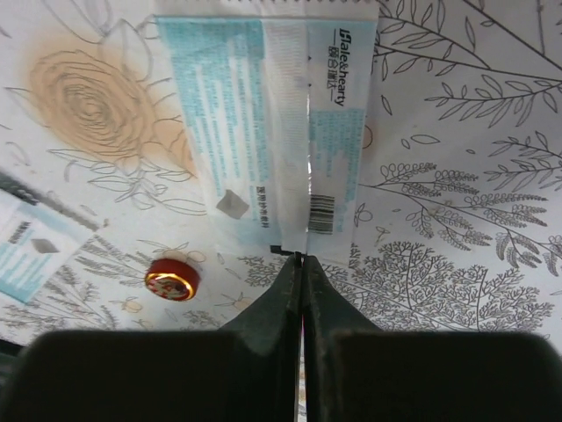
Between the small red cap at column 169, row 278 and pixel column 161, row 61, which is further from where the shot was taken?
small red cap at column 169, row 278
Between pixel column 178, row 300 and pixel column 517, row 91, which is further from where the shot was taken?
pixel column 178, row 300
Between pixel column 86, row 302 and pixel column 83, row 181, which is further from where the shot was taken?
pixel column 86, row 302
